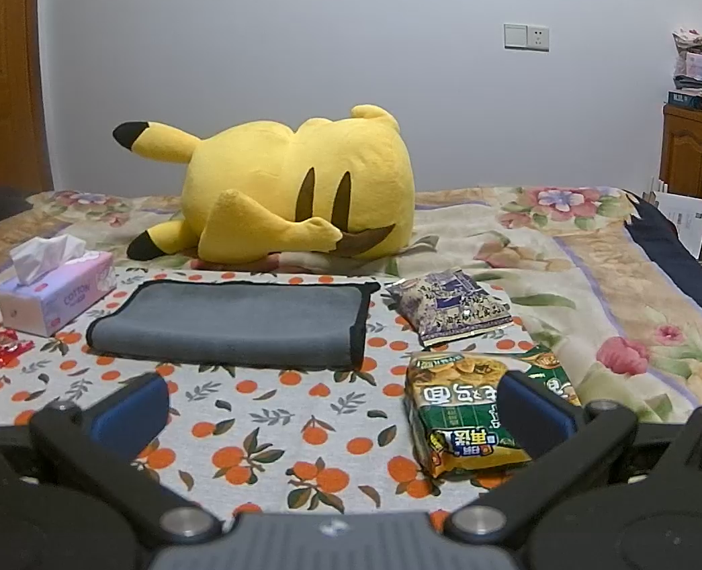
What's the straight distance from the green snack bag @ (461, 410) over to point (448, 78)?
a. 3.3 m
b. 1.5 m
b.

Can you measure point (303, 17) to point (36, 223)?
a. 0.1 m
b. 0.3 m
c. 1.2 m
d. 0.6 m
c.

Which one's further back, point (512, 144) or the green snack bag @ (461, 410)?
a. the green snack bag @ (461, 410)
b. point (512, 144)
b.

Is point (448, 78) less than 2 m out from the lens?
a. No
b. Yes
b.

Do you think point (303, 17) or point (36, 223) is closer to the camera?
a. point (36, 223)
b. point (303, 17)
a.

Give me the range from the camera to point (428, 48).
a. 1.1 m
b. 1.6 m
b.

